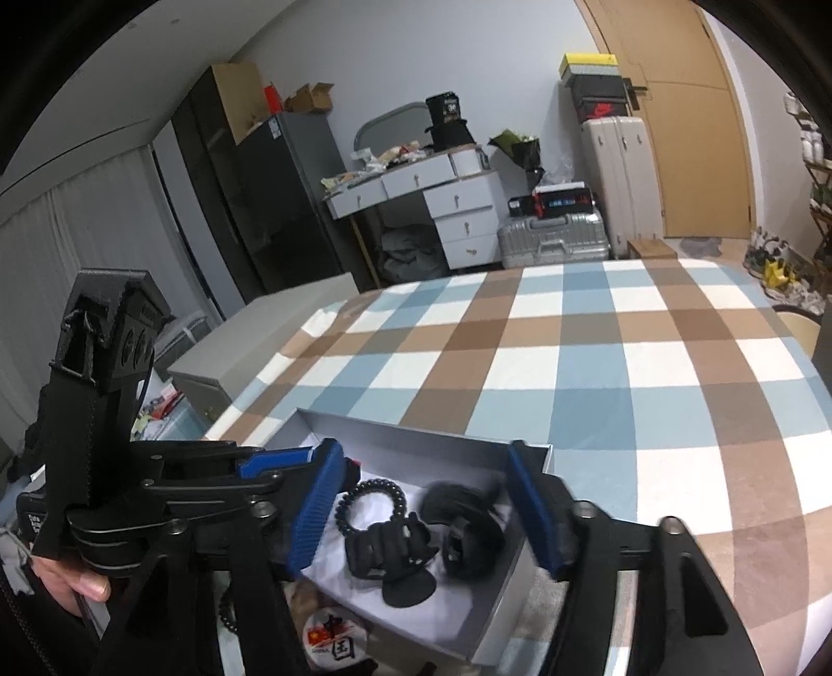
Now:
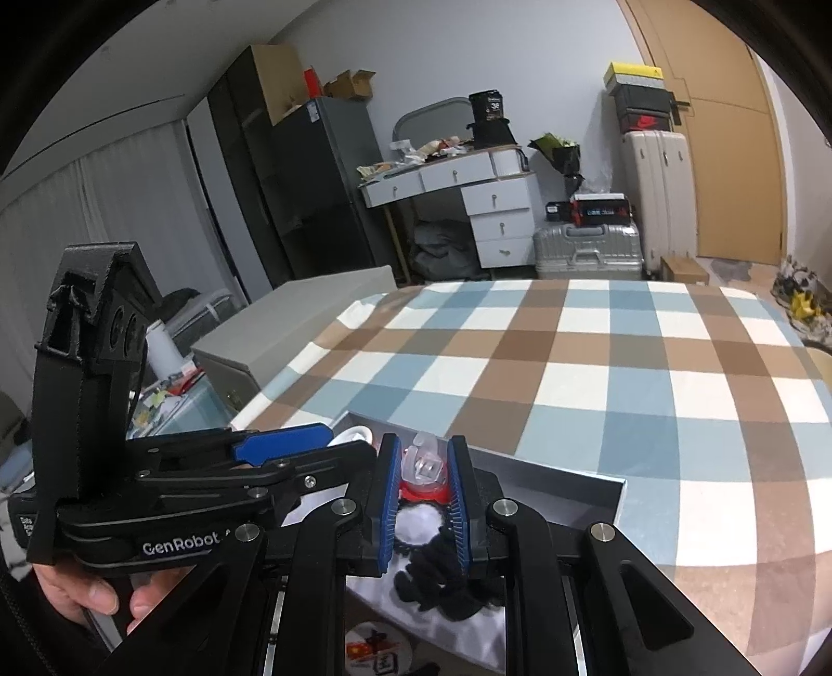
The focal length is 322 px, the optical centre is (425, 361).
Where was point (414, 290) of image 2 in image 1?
[374, 294]
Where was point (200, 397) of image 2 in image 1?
[182, 418]
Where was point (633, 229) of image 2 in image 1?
[596, 216]
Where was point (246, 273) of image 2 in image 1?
[220, 293]
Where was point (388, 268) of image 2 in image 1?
[349, 275]
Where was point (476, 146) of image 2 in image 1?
[435, 149]
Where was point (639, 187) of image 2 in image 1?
[600, 174]
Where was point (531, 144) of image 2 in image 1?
[490, 142]
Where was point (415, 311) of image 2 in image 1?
[374, 313]
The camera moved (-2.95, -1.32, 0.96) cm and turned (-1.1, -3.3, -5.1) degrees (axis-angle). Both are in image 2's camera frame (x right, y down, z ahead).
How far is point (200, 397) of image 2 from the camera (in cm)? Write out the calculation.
Same point in image 1: (182, 418)
Lens distortion: too large to triangulate
Depth by eye ≈ 72.1 cm
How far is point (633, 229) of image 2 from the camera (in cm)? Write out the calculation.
Same point in image 1: (596, 216)
Lens distortion: too large to triangulate
Depth by eye ≈ 100.2 cm
